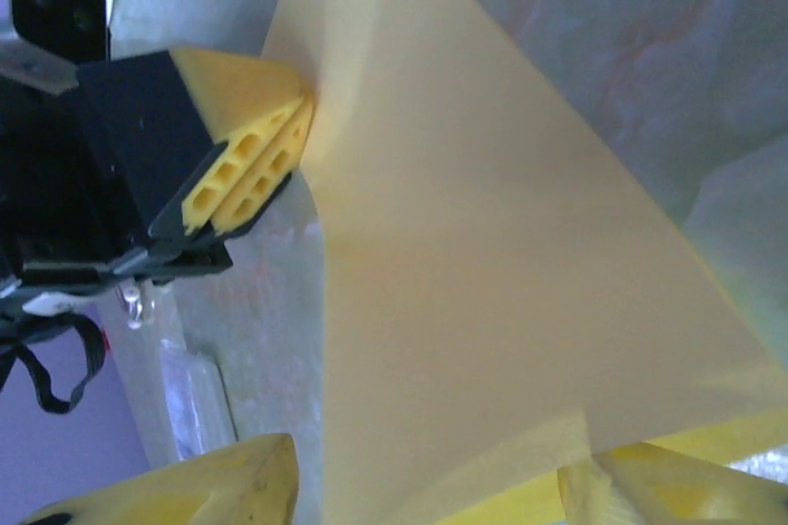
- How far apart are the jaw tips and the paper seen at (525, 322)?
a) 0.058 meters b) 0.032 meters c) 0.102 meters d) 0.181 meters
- a) 0.058 meters
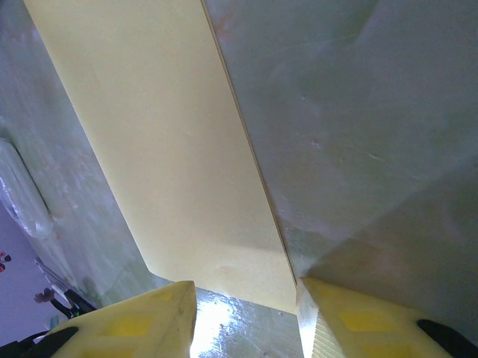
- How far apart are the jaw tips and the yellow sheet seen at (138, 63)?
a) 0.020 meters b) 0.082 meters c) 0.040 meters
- b) 0.082 meters
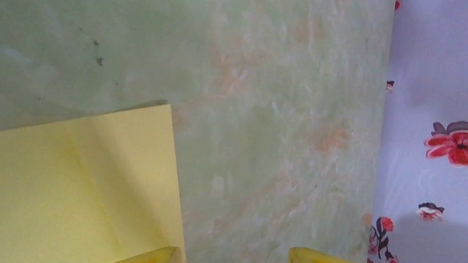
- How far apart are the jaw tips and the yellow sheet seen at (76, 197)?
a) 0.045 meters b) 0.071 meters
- b) 0.071 meters
